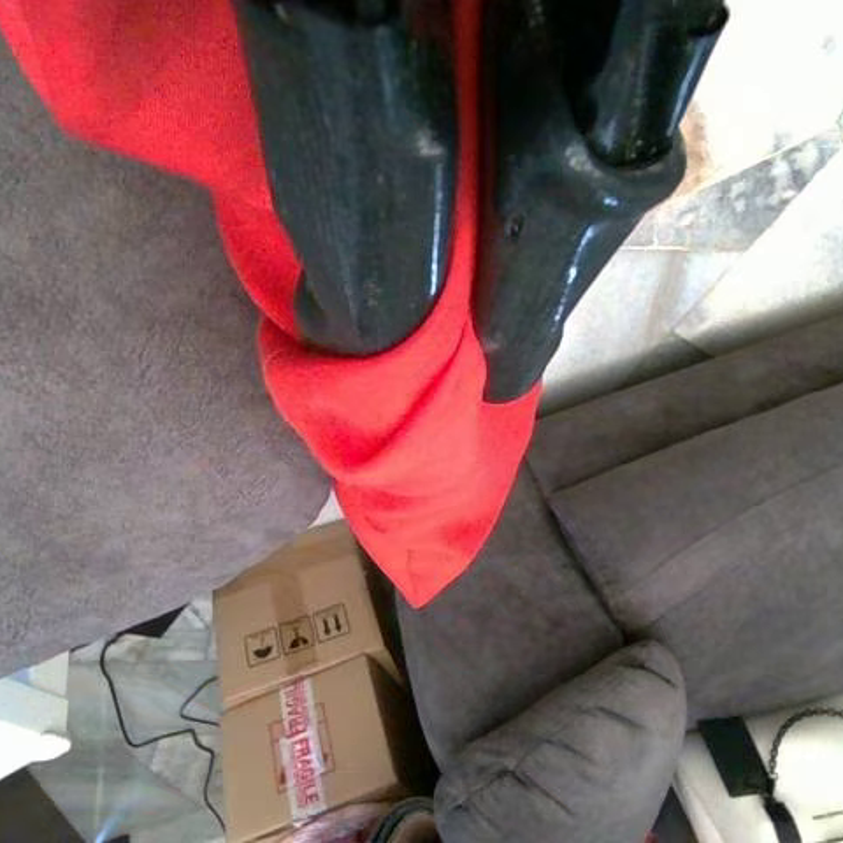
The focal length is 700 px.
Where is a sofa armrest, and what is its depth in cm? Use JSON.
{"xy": [578, 768], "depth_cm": 63.6}
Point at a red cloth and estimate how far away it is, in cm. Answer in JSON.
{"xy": [143, 78], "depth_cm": 7.5}
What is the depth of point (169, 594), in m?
0.287
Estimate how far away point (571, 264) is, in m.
0.064
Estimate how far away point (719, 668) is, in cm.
81.6
